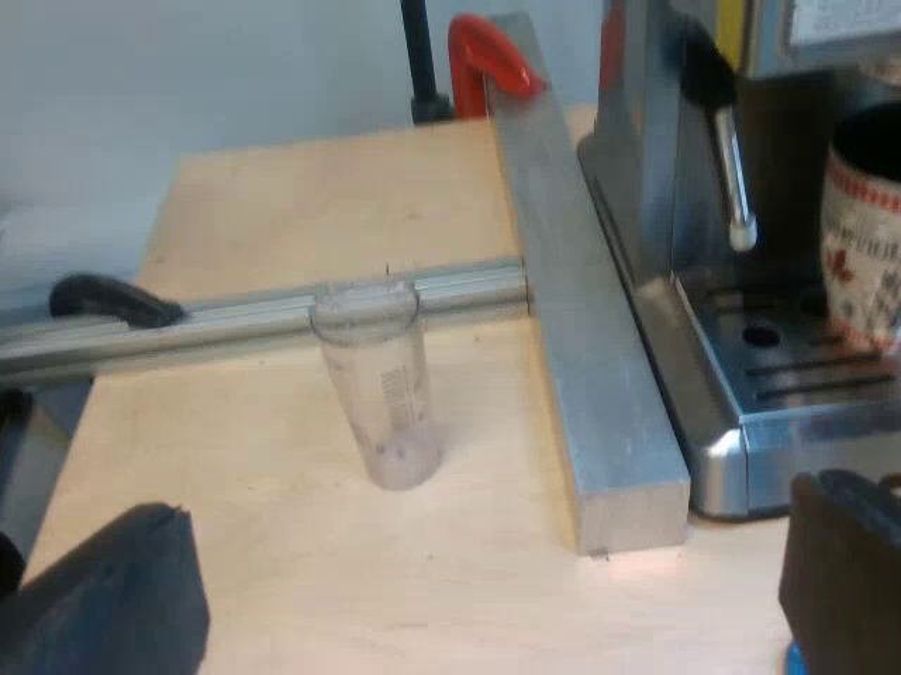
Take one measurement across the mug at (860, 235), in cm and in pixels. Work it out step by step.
Physical size ≈ 11.2 cm
Edge pixels: (860, 110), (860, 349)
Size in pixels = 349 − 110 = 239 px
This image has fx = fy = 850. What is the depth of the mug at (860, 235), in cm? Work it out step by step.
Depth = focal length × physical size / size in pixels = 850 × 11.2 / 239 = 39.8 cm
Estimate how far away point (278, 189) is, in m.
0.718
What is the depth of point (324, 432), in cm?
49.4
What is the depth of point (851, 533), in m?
0.096
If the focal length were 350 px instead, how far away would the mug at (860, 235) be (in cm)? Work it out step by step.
Depth = focal length × physical size / size in pixels = 350 × 11.2 / 239 = 16.4 cm
